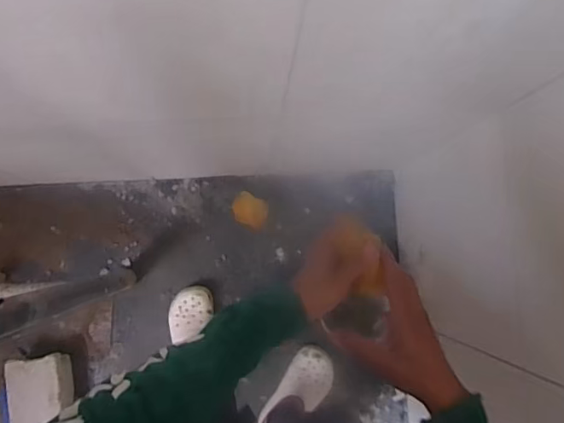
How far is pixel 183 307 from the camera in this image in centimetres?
137.1

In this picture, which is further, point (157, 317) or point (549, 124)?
point (157, 317)

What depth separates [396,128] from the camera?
134.2cm

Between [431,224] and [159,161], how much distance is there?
65.2 cm

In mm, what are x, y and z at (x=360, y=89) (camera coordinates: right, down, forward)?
(192, -300, 1318)

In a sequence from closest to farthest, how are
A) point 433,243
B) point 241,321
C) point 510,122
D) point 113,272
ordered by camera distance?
point 241,321
point 510,122
point 433,243
point 113,272

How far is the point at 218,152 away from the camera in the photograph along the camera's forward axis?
1180 millimetres

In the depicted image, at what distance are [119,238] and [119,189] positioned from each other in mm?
131

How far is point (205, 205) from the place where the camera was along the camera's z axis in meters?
1.416

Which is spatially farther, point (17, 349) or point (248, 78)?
point (17, 349)

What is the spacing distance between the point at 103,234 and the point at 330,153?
640mm

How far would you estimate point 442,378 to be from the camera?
562 millimetres

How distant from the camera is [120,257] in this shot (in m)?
1.401

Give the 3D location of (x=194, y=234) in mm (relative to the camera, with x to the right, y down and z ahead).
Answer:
(-235, 61, 1414)

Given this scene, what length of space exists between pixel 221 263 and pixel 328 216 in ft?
1.036

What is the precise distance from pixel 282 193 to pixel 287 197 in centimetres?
1.8

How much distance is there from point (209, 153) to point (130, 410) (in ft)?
2.623

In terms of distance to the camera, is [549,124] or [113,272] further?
[113,272]

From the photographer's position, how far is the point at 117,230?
140.9cm

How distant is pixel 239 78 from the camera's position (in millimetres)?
1089

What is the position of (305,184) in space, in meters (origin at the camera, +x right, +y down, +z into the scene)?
(0.060, -0.071, 1.410)

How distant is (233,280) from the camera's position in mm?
1423

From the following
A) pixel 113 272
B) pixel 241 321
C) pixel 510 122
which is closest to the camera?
pixel 241 321
